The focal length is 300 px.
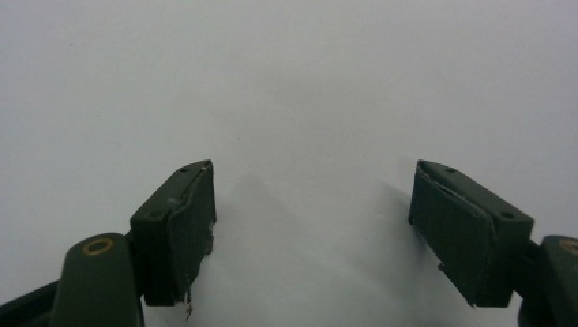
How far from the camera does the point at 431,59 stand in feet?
0.475

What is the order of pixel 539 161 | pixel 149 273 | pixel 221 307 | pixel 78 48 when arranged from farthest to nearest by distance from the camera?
pixel 78 48 → pixel 539 161 → pixel 221 307 → pixel 149 273

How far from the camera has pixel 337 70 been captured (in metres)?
0.141

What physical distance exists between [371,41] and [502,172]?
3.37 inches

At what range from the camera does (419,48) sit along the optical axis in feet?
0.488

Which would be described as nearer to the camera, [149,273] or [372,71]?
[149,273]

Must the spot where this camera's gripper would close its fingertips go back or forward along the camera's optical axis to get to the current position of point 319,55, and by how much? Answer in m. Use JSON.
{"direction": "forward", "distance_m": 0.034}

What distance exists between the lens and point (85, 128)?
0.124 meters

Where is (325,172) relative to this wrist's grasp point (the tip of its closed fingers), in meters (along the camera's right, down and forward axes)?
(0.005, -0.003, 0.002)

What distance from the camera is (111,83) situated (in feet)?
0.448

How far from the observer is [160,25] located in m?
0.158

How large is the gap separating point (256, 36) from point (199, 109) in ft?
0.176

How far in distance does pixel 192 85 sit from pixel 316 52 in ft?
0.203

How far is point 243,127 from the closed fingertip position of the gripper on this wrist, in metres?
0.037

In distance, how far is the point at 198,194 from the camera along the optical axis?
0.076m

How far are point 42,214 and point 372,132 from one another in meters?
0.129

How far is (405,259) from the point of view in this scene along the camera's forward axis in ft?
0.323

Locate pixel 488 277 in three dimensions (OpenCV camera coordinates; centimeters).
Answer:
(4.3, 2.5, 6.4)

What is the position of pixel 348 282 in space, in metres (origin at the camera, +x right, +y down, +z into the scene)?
(0.019, 0.038, 0.095)

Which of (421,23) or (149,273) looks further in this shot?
(421,23)

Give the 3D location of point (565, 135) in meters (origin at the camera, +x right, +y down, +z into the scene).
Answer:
(0.116, -0.012, 0.123)

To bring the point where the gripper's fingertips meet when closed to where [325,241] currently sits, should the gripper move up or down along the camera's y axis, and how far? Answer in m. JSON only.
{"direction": "down", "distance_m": 0.020}

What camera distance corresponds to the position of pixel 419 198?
3.42 inches

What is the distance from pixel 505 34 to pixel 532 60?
0.068 ft

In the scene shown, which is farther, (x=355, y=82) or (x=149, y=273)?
(x=355, y=82)

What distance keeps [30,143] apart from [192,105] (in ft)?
0.221

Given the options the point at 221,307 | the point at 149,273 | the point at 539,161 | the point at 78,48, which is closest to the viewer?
the point at 149,273
